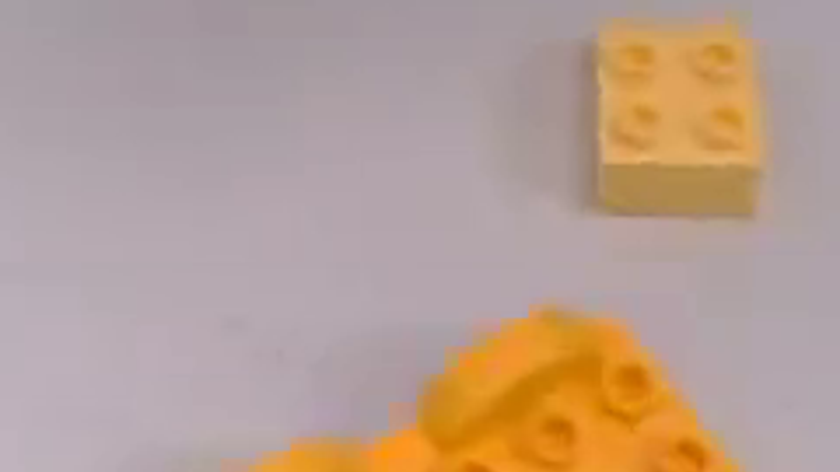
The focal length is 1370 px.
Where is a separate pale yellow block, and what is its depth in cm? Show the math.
Location: (680, 99)
Endpoints: (680, 26), (680, 215)
Size in the image = 215 - 26 = 189 px
Real size: about 4.0 cm
Distance from the camera = focal length * real size / size in the image = 1370 * 4.0 / 189 = 29.0 cm
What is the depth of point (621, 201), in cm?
28.1
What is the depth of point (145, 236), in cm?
29.5
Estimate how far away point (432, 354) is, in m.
0.271
